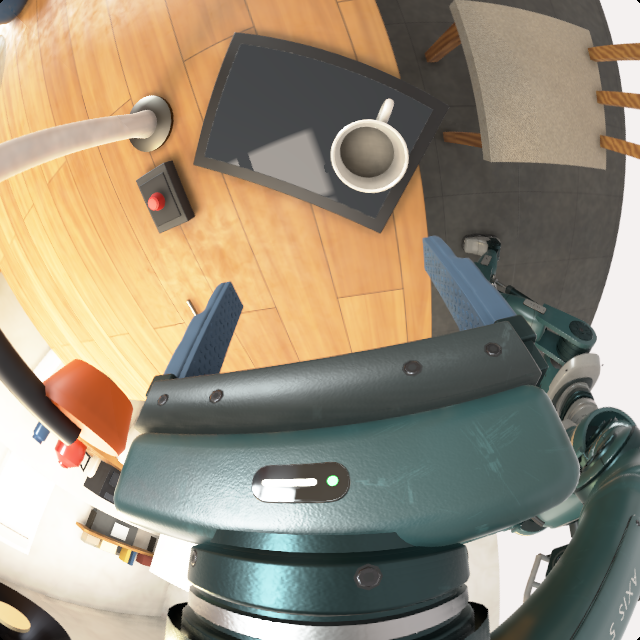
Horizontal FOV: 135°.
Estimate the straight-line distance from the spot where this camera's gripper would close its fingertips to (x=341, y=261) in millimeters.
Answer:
338

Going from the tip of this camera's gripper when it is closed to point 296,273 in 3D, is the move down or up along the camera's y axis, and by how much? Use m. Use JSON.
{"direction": "up", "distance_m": 0.061}

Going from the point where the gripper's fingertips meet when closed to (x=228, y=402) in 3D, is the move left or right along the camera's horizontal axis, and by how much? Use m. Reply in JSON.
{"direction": "left", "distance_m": 0.027}

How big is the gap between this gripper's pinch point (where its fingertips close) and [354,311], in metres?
0.399

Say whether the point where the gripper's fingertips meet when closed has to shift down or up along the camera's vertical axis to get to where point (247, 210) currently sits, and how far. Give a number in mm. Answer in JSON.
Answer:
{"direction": "up", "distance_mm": 164}

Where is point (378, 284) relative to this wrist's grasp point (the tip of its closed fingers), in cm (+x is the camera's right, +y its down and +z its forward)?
(10.6, -4.0, 34.7)

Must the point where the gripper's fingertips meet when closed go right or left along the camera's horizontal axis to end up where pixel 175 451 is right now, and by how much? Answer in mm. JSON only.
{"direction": "left", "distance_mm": 39}

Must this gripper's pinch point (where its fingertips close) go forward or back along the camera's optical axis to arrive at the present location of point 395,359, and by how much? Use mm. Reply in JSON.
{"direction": "back", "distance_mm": 88}

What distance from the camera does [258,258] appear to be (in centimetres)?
49.3

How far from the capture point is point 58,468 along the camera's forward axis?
1500 millimetres

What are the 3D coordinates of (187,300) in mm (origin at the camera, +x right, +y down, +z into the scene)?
(-305, -45, 573)

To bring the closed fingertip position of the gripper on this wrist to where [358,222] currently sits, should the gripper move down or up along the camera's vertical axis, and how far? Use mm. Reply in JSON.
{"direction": "up", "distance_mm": 130}

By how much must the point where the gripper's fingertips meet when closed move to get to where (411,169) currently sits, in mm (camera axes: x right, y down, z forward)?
(133, -198, 196)

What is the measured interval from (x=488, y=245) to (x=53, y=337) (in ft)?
6.748

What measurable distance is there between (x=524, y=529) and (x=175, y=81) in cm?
130.1

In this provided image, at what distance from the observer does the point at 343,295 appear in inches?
20.59

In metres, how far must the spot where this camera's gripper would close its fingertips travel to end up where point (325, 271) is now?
0.350

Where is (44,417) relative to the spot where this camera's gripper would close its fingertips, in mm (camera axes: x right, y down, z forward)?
(-281, 125, 8)

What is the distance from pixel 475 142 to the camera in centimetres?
60.3

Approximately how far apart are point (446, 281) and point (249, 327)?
0.545 metres
